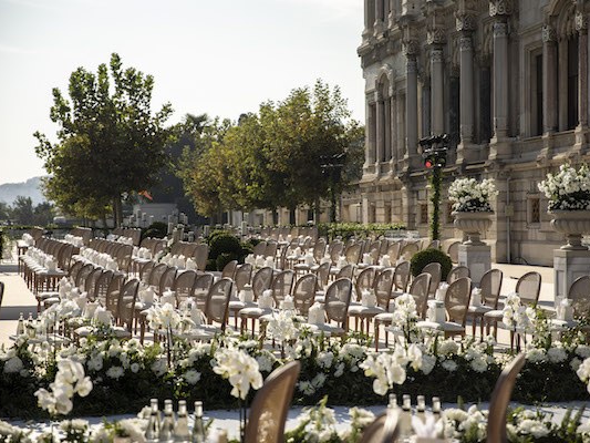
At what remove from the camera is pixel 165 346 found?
41.9ft

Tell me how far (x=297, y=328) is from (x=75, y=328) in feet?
11.9

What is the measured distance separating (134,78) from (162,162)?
178 inches

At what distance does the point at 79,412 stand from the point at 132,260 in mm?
16915

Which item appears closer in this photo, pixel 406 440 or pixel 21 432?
pixel 406 440

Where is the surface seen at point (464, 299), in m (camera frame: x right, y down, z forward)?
(2.35, 1.08, 13.64)

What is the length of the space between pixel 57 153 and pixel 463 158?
2176cm

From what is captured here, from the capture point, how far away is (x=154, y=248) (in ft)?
97.4

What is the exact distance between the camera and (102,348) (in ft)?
34.8

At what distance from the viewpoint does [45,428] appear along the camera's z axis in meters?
9.15

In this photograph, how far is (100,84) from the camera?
167 feet

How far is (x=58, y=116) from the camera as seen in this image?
50741 millimetres

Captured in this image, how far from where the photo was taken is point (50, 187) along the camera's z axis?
178 ft

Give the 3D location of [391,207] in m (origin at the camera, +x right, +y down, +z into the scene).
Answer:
(4.81, -0.69, 49.17)

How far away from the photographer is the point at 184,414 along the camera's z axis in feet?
17.6

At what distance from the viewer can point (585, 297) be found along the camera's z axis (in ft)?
42.5

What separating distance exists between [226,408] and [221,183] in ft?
195

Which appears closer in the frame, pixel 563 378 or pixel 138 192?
pixel 563 378

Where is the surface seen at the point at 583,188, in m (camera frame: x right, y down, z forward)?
(5.28, -0.60, 17.94)

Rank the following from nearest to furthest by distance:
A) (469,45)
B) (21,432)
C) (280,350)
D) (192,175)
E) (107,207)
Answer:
(21,432) < (280,350) < (469,45) < (107,207) < (192,175)

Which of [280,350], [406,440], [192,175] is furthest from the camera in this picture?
[192,175]

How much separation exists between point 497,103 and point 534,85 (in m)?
1.66
